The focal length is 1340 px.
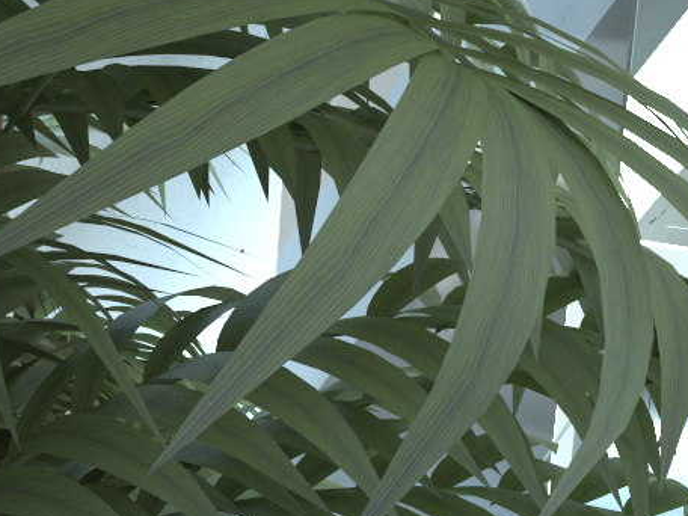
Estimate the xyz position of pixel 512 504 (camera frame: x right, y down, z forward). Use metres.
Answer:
(0.06, 0.08, 0.44)

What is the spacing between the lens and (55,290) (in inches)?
13.7

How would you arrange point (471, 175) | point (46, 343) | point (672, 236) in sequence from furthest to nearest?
point (672, 236)
point (46, 343)
point (471, 175)

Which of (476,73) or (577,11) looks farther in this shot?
(577,11)

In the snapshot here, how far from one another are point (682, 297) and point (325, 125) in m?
0.12

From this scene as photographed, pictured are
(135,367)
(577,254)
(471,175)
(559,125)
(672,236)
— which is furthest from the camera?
(672,236)

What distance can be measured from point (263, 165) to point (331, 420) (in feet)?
0.37

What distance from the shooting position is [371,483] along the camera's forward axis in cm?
39

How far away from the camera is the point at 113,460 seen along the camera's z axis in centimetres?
40

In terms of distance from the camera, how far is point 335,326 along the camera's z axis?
43 centimetres

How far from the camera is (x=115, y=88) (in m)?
0.43

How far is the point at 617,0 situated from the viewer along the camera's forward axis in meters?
1.61

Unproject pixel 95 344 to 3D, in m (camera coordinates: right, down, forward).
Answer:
(-0.06, 0.02, 0.34)

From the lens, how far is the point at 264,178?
1.55 ft

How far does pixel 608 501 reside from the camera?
166 centimetres

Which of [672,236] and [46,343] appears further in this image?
[672,236]

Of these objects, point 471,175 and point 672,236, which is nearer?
point 471,175

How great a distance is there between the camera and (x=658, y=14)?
158 centimetres

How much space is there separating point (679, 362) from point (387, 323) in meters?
0.10

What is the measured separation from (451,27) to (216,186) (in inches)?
73.4

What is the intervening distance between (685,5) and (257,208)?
2.45 ft

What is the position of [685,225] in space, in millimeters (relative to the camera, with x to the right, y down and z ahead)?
(407, -40, 1567)

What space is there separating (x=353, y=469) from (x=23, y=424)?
5.1 inches
